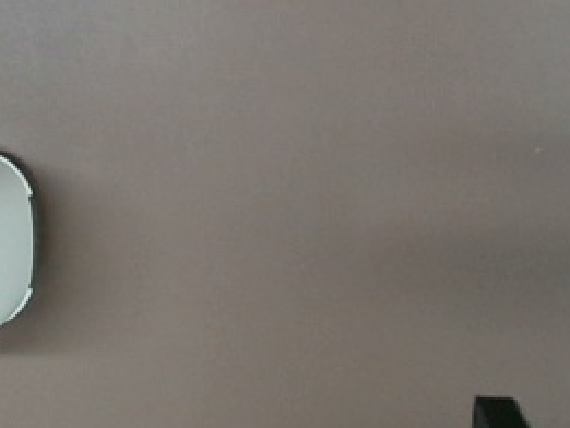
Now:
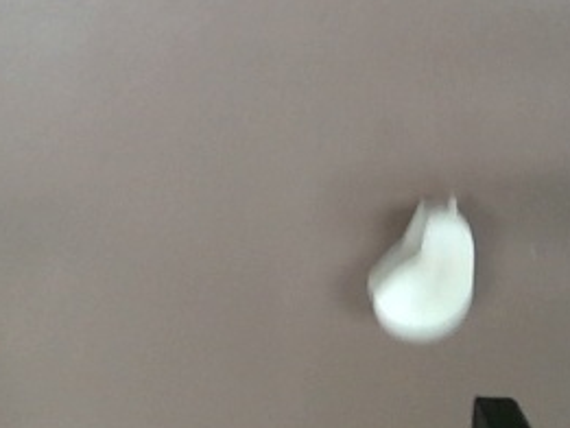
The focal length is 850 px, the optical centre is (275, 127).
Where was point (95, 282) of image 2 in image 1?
[220, 162]
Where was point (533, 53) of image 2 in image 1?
[545, 11]
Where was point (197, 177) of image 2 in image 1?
[303, 87]
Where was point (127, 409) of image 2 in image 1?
[235, 261]
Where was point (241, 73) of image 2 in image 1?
[341, 12]
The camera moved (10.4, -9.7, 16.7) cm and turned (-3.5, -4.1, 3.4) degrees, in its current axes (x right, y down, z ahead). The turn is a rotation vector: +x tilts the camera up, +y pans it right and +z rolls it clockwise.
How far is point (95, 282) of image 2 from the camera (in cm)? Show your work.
Match in image 1: (220, 162)
Lens distortion: small
With the camera's turn undone = (220, 162) rotated by (3.5, 4.1, -3.4) degrees = (282, 111)
Disparity in x = 282 − 95 = 187 px
Pixels from centre = 282 − 275 = 7 px
Depth = (focal length × move right − pixels from centre × move ahead) ÷ disparity = (850 × 10.4 − 7 × 16.7) ÷ 187 = (8840 − 116.9) ÷ 187 = 8723.1 ÷ 187 = 46.6 cm
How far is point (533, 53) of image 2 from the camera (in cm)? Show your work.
Match in image 1: (545, 11)
Lens distortion: small
With the camera's turn undone = (545, 11) rotated by (3.5, 4.1, -3.4) degrees = (608, -64)
Disparity in y = -64 − 53 = -117 px
Pixels from centre = -64 − 127 = -191 px
Depth = (focal length × move down − pixels from centre × move ahead) ÷ disparity = (850 × (-9.7) − (-191) × 16.7) ÷ (-117) = (-8245 − (-3189.7)) ÷ (-117) = -5055.3 ÷ (-117) = 43.2 cm
